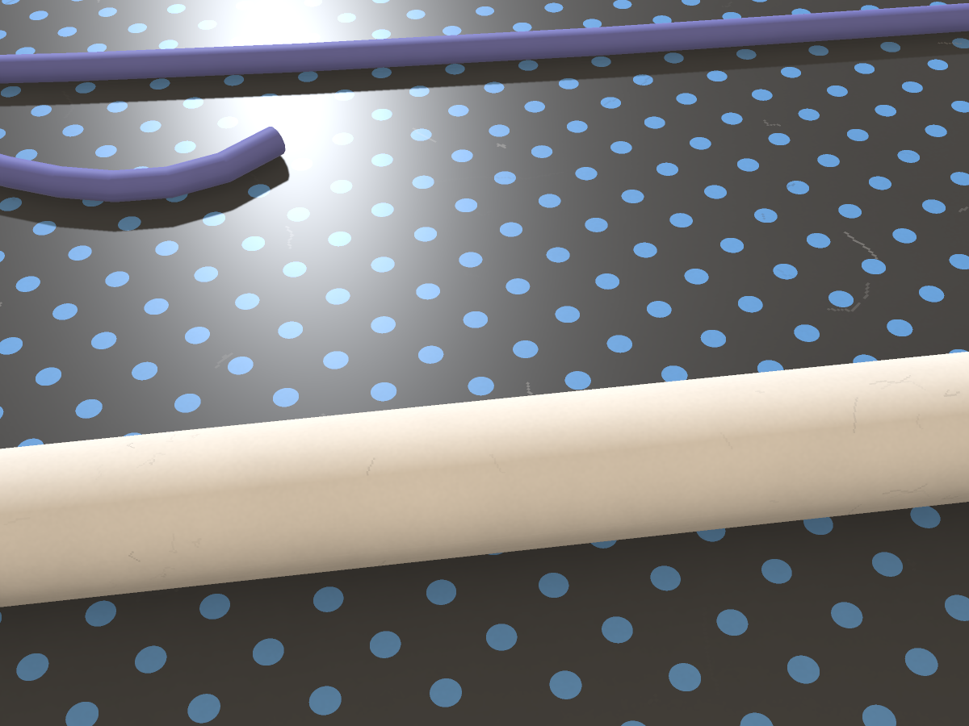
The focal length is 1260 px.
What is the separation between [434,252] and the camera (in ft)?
0.866

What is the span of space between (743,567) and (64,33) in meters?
0.229

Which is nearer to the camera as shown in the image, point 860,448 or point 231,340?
point 860,448

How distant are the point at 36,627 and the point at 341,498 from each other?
0.182 feet

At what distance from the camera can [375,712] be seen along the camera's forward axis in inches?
7.44

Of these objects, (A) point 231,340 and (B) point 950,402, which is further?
(A) point 231,340

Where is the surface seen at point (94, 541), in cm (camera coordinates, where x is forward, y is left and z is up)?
(18.8, 5.8, -2.7)

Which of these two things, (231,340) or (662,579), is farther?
(231,340)

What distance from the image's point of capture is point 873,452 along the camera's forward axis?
7.71 inches

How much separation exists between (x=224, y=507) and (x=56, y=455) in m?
0.028

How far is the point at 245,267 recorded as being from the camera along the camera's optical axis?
26.2 cm

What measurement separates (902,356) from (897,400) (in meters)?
0.045

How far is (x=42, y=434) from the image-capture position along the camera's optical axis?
0.230 metres

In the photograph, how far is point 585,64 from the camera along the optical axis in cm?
31.4

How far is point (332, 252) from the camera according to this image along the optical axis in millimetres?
265

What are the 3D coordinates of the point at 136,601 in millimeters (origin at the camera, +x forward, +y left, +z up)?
(204, 56, -39)

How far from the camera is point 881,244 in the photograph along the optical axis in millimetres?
263

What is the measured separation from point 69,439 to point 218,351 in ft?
0.107

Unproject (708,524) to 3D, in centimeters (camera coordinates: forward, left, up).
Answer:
(20.0, -3.6, -2.6)

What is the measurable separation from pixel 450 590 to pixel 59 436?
0.080 meters

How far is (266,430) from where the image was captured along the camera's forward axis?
19.7 centimetres
